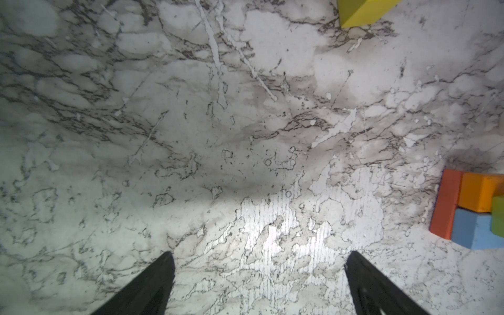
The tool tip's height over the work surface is 5 cm.
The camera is 14 cm above the work surface.
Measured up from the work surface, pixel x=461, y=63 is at 0 cm.
